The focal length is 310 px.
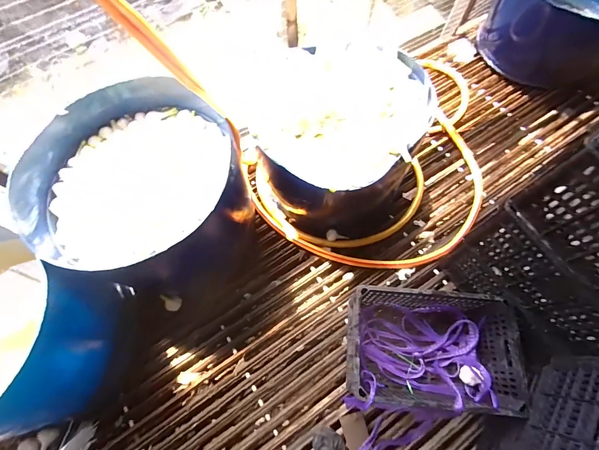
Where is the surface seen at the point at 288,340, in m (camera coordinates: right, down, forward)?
(-0.041, 0.426, 1.130)

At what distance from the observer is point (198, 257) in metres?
1.079

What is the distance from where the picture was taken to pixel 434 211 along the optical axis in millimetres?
1327

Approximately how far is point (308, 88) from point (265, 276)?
2.266 feet

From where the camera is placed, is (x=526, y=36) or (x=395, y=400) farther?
(x=526, y=36)

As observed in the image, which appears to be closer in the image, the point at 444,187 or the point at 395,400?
the point at 395,400

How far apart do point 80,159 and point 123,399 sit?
0.810 m

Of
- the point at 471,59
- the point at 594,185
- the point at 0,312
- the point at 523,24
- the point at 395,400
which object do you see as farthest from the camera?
the point at 471,59

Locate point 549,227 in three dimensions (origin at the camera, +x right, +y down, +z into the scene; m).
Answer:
(0.569, 0.005, 0.701)

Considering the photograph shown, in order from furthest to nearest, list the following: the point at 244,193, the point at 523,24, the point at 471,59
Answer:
1. the point at 471,59
2. the point at 523,24
3. the point at 244,193

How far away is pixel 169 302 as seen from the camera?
3.677 ft

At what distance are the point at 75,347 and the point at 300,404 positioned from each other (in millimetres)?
722

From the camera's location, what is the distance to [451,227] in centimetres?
127.2

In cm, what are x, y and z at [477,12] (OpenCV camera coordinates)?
(91.7, -109.6, 158.6)

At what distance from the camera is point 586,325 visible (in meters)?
0.736

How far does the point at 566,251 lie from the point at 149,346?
1.265 m

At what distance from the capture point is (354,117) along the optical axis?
95.7 cm

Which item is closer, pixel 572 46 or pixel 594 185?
pixel 594 185

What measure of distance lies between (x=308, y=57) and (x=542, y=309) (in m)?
1.031

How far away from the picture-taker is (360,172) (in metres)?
0.923

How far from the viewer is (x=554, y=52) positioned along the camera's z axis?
1381mm

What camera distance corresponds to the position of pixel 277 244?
1.237 meters

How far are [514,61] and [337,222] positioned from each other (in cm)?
124.9
